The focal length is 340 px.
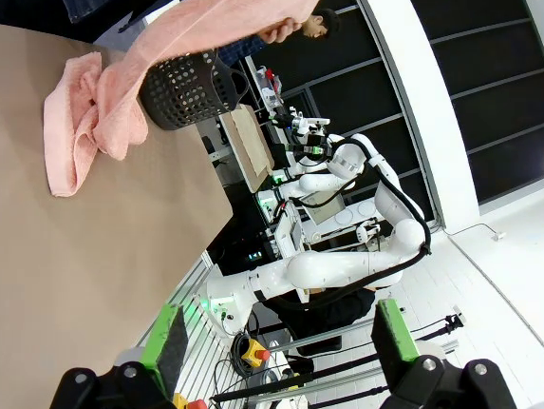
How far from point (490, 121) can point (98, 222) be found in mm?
5089

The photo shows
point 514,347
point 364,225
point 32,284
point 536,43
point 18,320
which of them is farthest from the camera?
point 536,43

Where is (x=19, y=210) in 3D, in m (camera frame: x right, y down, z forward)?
(-0.341, 0.006, 0.377)

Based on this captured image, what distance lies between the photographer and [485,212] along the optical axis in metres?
4.41

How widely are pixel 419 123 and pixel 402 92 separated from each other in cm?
48.1

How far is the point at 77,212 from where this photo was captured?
494 millimetres

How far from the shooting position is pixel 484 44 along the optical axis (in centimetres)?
380.7

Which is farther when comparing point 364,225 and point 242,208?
point 364,225

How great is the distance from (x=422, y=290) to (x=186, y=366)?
3387 mm

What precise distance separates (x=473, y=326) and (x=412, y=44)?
3551 mm

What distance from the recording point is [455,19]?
3786mm

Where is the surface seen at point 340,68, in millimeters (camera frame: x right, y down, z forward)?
(941, -1892, 4491)

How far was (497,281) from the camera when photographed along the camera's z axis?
2.96 meters

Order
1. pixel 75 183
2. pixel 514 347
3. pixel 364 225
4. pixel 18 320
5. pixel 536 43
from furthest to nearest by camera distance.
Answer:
pixel 536 43 > pixel 364 225 > pixel 514 347 > pixel 75 183 > pixel 18 320

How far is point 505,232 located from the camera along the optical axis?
366.0cm

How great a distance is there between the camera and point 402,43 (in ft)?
13.24

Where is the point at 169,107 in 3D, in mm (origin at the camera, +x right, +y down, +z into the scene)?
(-269, -255, 852)

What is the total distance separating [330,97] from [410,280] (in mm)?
2680

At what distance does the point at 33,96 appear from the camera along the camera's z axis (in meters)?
0.45

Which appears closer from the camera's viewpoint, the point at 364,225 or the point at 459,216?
the point at 364,225

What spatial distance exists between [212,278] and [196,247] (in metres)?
0.32

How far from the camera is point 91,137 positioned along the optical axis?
54.6cm

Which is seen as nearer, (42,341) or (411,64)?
(42,341)
